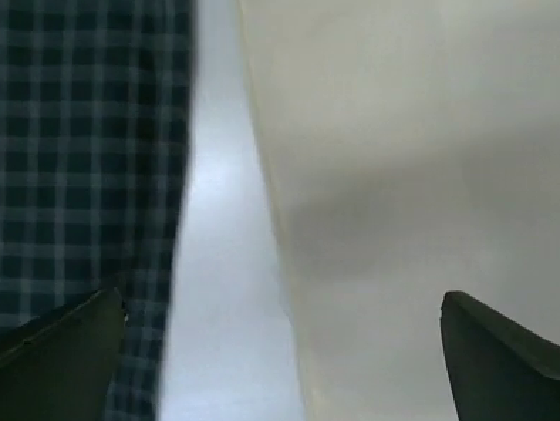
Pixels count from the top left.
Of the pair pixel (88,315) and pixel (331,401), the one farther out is pixel (331,401).
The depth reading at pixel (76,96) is 275 millimetres.
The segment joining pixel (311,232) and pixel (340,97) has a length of 68 millimetres.
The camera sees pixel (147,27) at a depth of 273 millimetres.
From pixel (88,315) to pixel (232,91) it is 172 millimetres.
